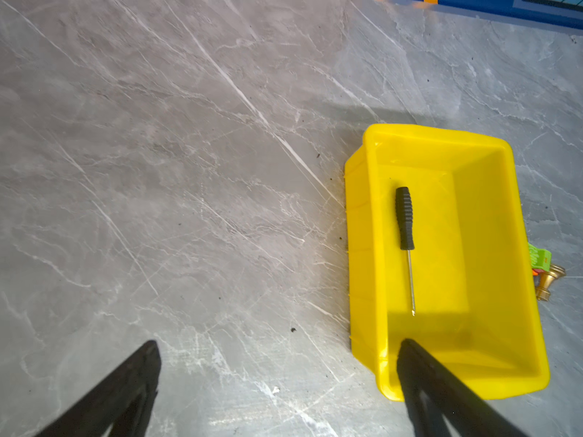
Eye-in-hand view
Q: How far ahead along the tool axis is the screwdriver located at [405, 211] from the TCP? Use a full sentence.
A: The along-axis distance from the fingertips to the screwdriver located at [405, 211] works out to 211 mm.
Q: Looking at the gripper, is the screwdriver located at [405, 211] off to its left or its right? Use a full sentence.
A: Compared with the jaws, the screwdriver located at [405, 211] is off to the right.
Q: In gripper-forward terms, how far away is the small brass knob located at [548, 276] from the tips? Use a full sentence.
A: Moving straight along its axis, the tool tip reaches the level of the small brass knob located at [548, 276] after 194 mm.
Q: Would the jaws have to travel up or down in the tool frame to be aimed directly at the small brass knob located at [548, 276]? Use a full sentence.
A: For pointing at the small brass knob located at [548, 276], the required vertical shift in gripper coordinates is down.
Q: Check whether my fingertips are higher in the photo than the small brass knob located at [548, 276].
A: No.
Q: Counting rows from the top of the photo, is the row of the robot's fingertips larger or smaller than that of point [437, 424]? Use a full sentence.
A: The row number is smaller for the robot's fingertips.
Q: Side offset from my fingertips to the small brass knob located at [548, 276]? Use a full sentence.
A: In the left-right direction, the small brass knob located at [548, 276] is displaced from the claw by 353 mm right.
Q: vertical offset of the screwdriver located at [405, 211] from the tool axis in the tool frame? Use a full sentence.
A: The up/down move of the end effector in its own frame that lines it up with the screwdriver located at [405, 211] is 46 mm down.
